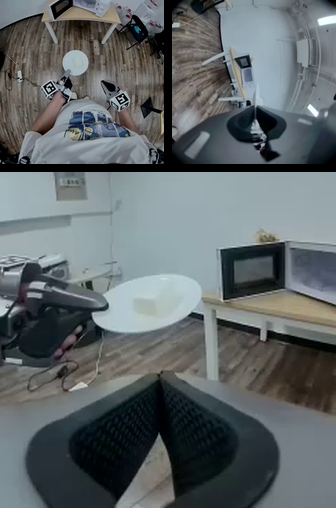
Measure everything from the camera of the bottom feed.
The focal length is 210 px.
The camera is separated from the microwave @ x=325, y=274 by 70.6 centimetres.
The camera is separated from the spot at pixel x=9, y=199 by 175.8 centimetres.
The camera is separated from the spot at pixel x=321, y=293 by 75.6 centimetres.
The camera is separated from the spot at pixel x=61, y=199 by 218.2 centimetres.
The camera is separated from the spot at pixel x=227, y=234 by 170.8 centimetres.
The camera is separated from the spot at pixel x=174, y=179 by 180.2 centimetres.
